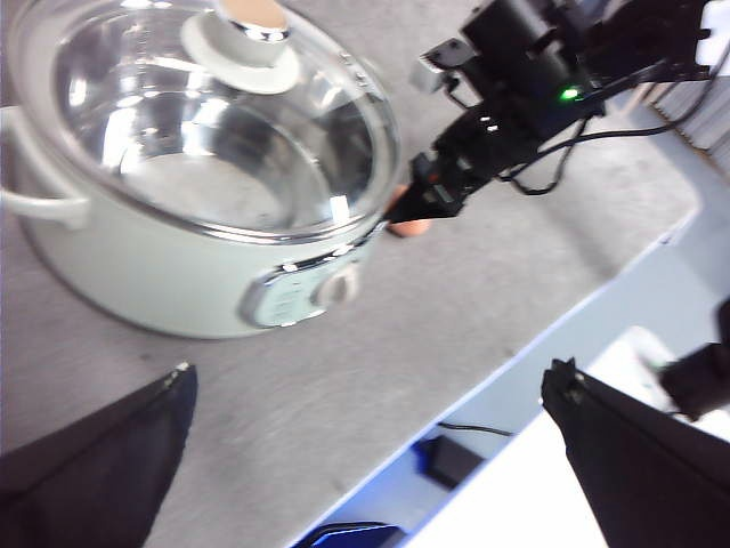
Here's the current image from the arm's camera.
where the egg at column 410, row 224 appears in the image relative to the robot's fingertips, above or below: above
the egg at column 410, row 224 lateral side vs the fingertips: right
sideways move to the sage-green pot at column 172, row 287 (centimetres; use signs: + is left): 11.9
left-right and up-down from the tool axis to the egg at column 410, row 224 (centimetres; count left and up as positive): [-3.6, -6.2]
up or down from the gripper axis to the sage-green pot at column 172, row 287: down
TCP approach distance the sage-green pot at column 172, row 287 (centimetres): 17.2
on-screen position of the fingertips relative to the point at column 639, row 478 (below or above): above
